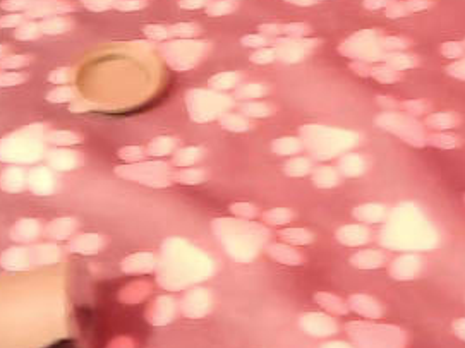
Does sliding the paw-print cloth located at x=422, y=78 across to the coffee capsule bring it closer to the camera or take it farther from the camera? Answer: Closer
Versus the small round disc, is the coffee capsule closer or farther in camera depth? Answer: Closer
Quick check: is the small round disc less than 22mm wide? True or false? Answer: False
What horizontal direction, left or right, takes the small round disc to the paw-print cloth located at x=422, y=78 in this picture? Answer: Right
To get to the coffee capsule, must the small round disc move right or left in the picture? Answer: Left
